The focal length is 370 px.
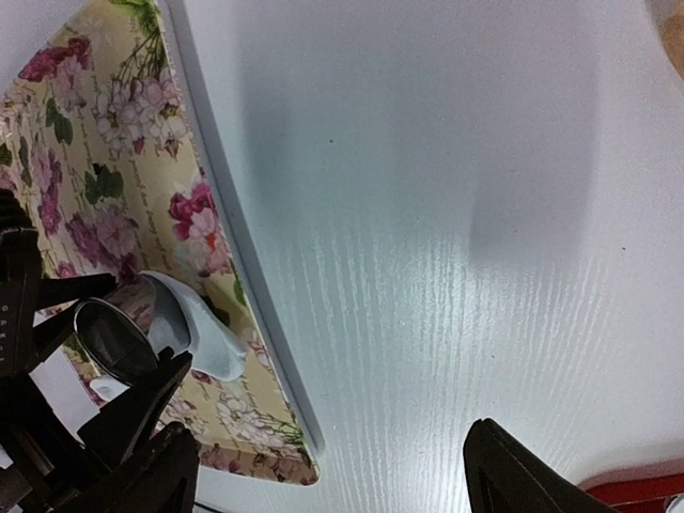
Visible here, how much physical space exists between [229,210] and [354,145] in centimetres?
6.3

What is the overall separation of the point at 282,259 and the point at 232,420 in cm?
12.9

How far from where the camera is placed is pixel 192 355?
170mm

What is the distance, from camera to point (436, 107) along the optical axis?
0.383 feet

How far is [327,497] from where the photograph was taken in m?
0.235

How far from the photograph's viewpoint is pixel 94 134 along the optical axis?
16.1 cm

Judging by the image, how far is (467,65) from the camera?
107mm

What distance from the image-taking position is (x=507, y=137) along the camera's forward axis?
113 mm

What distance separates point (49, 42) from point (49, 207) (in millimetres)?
113

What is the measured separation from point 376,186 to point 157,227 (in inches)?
4.41

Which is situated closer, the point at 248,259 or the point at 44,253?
the point at 248,259

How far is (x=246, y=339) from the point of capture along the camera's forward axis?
18.3 cm

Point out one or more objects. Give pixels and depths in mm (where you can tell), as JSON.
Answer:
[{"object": "ring cutter", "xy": [112, 337]}, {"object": "dough", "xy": [203, 337], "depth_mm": 176}]

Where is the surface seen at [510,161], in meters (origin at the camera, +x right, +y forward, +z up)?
(0.061, 0.116, 0.033)

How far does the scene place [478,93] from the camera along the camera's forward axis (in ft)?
0.362

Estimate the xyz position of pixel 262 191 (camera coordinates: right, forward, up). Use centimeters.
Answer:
(-3.0, 15.0, 2.7)

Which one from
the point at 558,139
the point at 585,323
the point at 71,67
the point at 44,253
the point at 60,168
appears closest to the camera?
the point at 558,139
